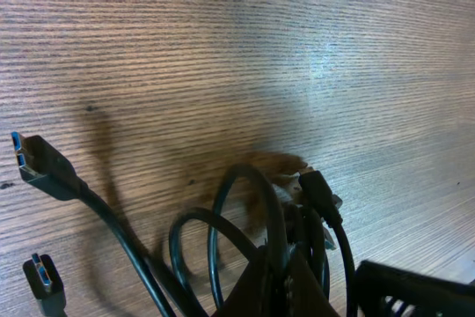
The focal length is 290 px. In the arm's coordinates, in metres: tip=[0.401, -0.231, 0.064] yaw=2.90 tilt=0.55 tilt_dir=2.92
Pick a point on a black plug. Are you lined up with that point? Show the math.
Black plug: at (40, 272)
Spot straight below the gripper: (204, 169)
Error right in the picture ≈ -0.079 m
Error up in the picture ≈ -0.027 m
Picture right, in the arm's axes = (cos(yaw), sin(yaw)) = (cos(2.90), sin(2.90)) = (-0.971, 0.239)
Picture up, in the arm's axes = (-sin(yaw), cos(yaw)) = (-0.239, -0.971)
Move = error right × picture right + error up × picture up = -0.079 × (-0.971, 0.239) + (-0.027) × (-0.239, -0.971) = (0.083, 0.007) m
New position = tip + move = (0.401, -0.231) + (0.083, 0.007) = (0.484, -0.224) m
Length of the move = √(0.083² + 0.007²) = 0.083 m
Lined up (within 0.02 m)? 0.083 ≥ 0.02, so no
